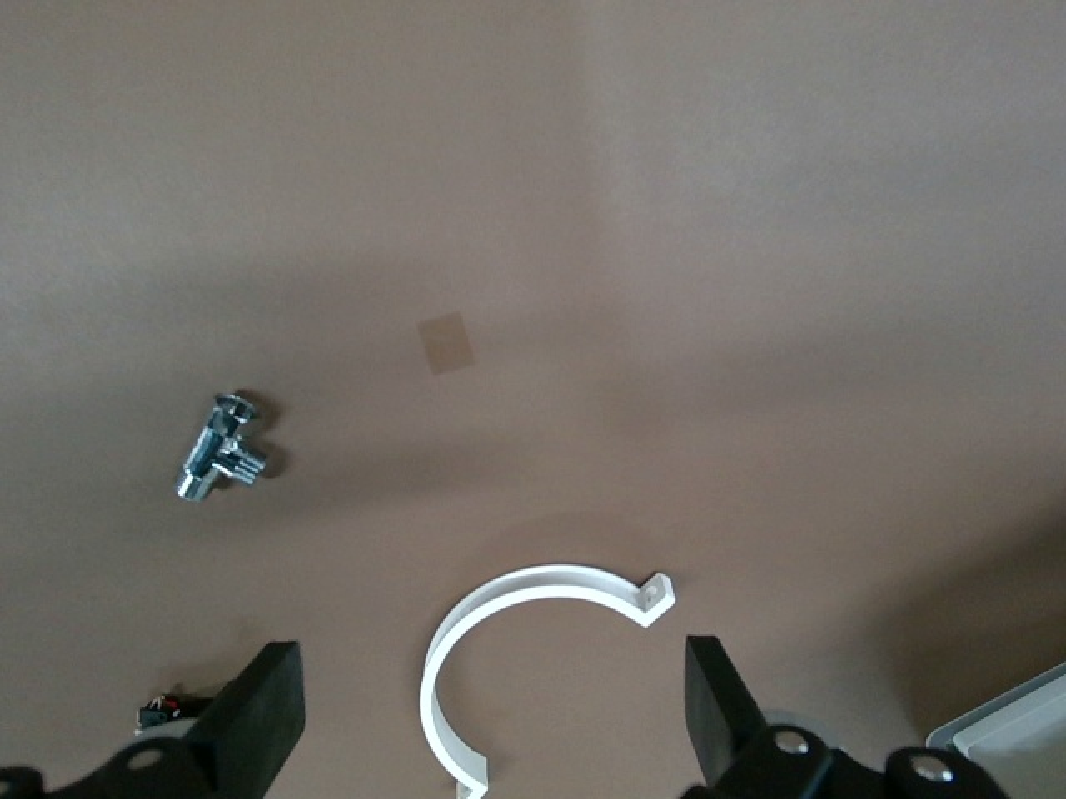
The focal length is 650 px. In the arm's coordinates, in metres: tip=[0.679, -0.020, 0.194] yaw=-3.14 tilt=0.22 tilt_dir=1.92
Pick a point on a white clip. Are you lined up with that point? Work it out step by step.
White clip: pixel (560, 581)
Where the gripper would land: (490, 412)
Gap right in the picture ≈ 0.037 m
Gap up in the picture ≈ -0.101 m
Picture right, in the arm's axes = (cos(yaw), sin(yaw)) = (cos(-3.14), sin(-3.14)) = (-1.000, -0.002)
Picture up, in the arm's axes = (-sin(yaw), cos(yaw)) = (0.002, -1.000)
Move = gap right · picture right + gap up · picture up = 0.037 · (-1.000, -0.002) + (-0.101) · (0.002, -1.000) = (-0.037, 0.101) m
Goal = tip + move = (0.679, -0.020) + (-0.037, 0.101) = (0.642, 0.081) m
Length of the move = √((-0.037)² + 0.101²) = 0.108 m
Lined up (within 0.02 m)? 0.108 ≥ 0.02, so no
